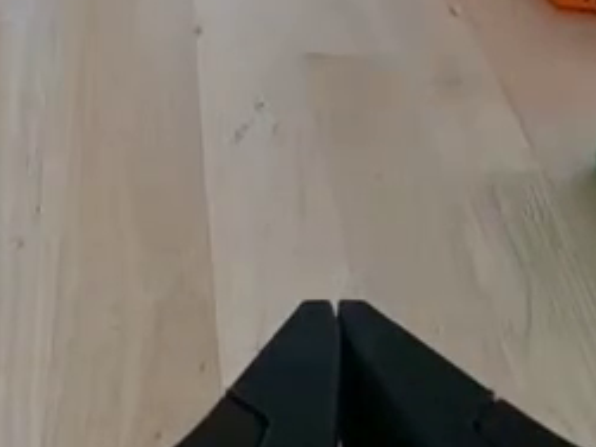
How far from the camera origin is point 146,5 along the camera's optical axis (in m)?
0.33

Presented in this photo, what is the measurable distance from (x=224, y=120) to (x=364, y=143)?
0.06 metres

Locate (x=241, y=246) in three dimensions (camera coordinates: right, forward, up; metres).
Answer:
(-0.019, 0.255, -0.007)

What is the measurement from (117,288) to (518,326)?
0.13 metres

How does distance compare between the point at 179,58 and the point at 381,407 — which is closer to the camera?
the point at 381,407

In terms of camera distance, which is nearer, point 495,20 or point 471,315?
point 471,315

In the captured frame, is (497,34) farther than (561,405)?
Yes

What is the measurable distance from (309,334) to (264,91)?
22.9 cm

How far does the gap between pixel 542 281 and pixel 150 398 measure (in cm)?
14.4

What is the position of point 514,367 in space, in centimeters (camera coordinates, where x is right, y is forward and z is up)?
(6.8, 24.8, -4.5)

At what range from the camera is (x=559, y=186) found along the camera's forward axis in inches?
12.42

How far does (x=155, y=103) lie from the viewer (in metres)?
0.29

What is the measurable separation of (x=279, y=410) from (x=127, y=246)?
180 mm

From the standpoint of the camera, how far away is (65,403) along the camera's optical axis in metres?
0.20

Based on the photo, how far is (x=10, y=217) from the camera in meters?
0.24

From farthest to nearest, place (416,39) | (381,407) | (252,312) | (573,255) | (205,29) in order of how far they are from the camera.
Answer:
(416,39)
(205,29)
(573,255)
(252,312)
(381,407)

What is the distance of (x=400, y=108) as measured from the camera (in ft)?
1.07

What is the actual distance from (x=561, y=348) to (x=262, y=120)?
13.5 cm

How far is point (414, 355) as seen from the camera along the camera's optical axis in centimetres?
8.7

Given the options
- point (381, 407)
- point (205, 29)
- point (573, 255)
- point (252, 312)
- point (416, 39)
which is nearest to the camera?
point (381, 407)

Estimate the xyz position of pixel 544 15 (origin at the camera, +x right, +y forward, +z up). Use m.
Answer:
(0.129, 0.409, 0.109)

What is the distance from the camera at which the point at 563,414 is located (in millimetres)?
241

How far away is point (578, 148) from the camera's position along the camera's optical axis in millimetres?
336
